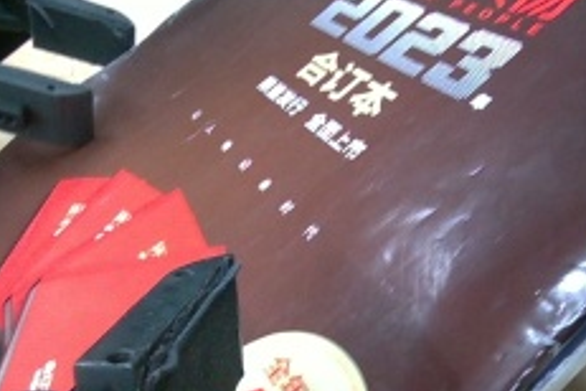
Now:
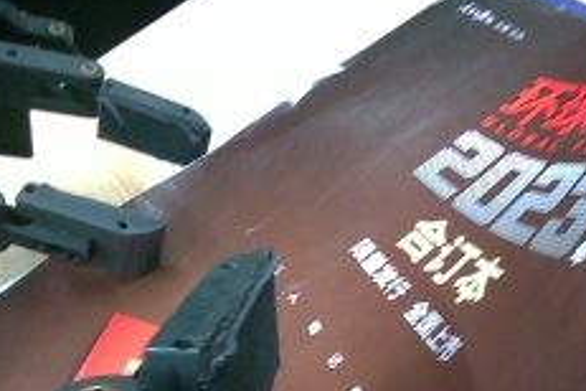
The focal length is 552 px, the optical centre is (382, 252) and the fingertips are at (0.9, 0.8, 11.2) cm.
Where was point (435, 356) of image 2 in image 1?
[340, 155]
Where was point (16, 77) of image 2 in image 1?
out of view
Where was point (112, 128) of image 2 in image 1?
[45, 32]
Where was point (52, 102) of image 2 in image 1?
out of view
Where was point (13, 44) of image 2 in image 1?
out of view
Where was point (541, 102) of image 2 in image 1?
out of view
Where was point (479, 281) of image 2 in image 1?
[374, 99]
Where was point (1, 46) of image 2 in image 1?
out of view
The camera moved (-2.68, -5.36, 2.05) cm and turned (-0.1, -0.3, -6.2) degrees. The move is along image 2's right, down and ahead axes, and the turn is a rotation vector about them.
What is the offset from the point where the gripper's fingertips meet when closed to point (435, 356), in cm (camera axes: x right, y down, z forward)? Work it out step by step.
Same point in image 1: (340, 155)
Lens distortion: small
With the camera's turn undone = (340, 155) rotated by (0.1, 0.3, 6.2) degrees = (354, 150)
Parallax in y = 150 - 356 = -206 px
Pixels from centre = 150 - 252 = -102 px
Depth = (focal length * move down - pixels from centre * move ahead) / parallax = (552 * (-5.36) - (-102) * 2.05) / (-206) = (-2958.72 - (-209.1)) / (-206) = -2749.62 / (-206) = 13.3 cm
Right of the camera = (x - centre x) * depth / focal length = (435 - 382) * 13.3 / 552 = 1.3 cm
Down from the camera = (y - centre y) * depth / focal length = (356 - 252) * 13.3 / 552 = 2.5 cm
Offset = (right, down, depth) - fingertips = (1.3, 2.5, 13.3) - (0.9, 0.8, 11.2) = (0.4, 1.7, 2.1) cm
Between the fingers? no
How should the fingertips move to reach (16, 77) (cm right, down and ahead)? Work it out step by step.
Same point in image 1: out of view, so can't triangulate
Estimated depth: about 18.2 cm
Right of the camera = (x - centre x) * depth / focal length = (16 - 382) * 18.2 / 552 = -12.1 cm
Down from the camera = (y - centre y) * depth / focal length = (77 - 252) * 18.2 / 552 = -5.8 cm
Offset = (right, down, depth) - fingertips = (-12.1, -5.8, 18.2) - (0.9, 0.8, 11.2) = (-13.0, -6.6, 7.0) cm
Between the fingers? no
